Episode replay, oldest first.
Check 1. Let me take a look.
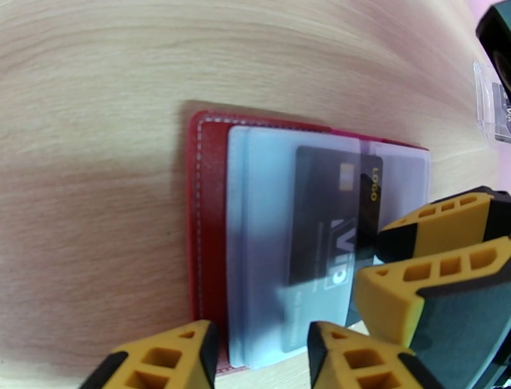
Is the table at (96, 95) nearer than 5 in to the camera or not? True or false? true
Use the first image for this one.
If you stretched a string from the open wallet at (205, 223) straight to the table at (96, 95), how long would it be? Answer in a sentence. The open wallet at (205, 223) and the table at (96, 95) are 2.2 in apart.
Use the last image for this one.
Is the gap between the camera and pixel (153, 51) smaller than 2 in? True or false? false
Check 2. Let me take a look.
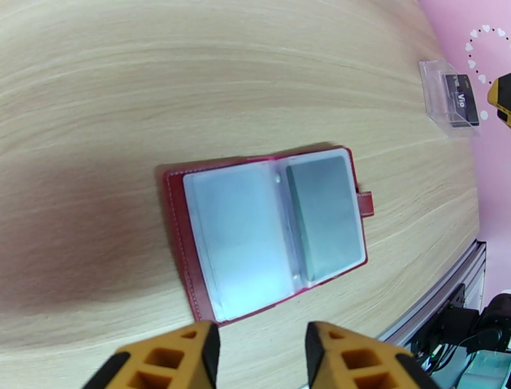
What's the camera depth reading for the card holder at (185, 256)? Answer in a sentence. The distance between the lens and the card holder at (185, 256) is 6.0 in.
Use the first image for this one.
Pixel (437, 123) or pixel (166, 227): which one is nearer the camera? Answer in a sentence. Between pixel (437, 123) and pixel (166, 227), the one that comes first in depth is pixel (166, 227).
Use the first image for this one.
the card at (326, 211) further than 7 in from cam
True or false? false
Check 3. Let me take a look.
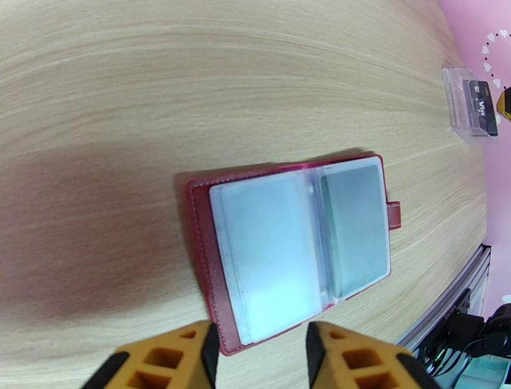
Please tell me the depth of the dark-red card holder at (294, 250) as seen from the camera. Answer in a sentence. The dark-red card holder at (294, 250) has a depth from the camera of 6.2 in.
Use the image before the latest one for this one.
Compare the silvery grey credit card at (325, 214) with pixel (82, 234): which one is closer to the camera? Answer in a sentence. Of the silvery grey credit card at (325, 214) and pixel (82, 234), nearest the camera position is pixel (82, 234).
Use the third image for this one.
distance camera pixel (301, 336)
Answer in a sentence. Pixel (301, 336) is at a depth of 6.8 in.
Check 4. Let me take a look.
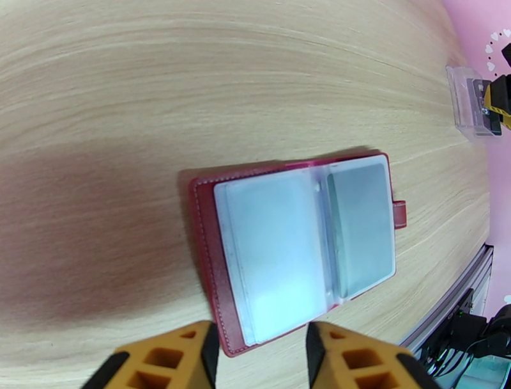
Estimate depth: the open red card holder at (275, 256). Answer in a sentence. The depth of the open red card holder at (275, 256) is 5.7 in.
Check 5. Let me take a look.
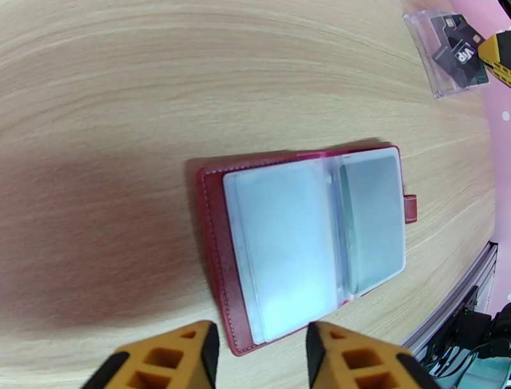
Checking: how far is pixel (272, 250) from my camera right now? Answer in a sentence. The range from the camera to pixel (272, 250) is 5.3 in.
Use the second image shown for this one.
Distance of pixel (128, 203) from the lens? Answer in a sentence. Pixel (128, 203) sits 5.8 in from the camera.
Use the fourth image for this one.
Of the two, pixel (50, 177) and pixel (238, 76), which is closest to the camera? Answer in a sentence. Of pixel (238, 76) and pixel (50, 177), the one nearer the lens is pixel (50, 177).
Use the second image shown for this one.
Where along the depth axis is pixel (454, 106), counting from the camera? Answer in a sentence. Pixel (454, 106) has a depth from the camera of 11.8 in.
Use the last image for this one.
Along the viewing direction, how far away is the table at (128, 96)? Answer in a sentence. The distance from the camera to the table at (128, 96) comes out to 4.3 in.
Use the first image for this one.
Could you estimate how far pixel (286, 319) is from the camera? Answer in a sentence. Along the camera's viewing axis, pixel (286, 319) is 4.0 in out.
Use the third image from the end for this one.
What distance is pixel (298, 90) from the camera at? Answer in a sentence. The distance from the camera to pixel (298, 90) comes out to 6.7 in.
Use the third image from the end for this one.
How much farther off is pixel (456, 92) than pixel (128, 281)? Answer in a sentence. The depth of pixel (456, 92) exceeds that of pixel (128, 281) by 7.0 in.
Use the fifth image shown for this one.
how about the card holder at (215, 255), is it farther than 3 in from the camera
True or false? true
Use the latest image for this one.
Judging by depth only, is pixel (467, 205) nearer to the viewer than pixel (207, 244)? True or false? false
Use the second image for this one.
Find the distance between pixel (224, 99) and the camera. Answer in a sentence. The camera depth at pixel (224, 99) is 7.0 in.
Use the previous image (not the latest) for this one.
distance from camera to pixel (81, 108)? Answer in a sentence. The camera depth at pixel (81, 108) is 4.2 in.
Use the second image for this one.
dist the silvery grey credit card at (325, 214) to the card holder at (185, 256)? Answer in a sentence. A string stretched from the silvery grey credit card at (325, 214) to the card holder at (185, 256) would measure 4.1 in.
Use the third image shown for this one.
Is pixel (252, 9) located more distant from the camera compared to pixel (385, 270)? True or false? false
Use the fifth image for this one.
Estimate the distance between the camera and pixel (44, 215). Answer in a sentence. The depth of pixel (44, 215) is 3.7 in.
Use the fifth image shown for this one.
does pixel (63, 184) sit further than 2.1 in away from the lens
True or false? true
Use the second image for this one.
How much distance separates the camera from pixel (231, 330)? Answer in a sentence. The picture puts pixel (231, 330) at a depth of 6.7 in.
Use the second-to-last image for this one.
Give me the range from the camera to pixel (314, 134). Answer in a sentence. Seen from the camera, pixel (314, 134) lies at a depth of 6.7 in.
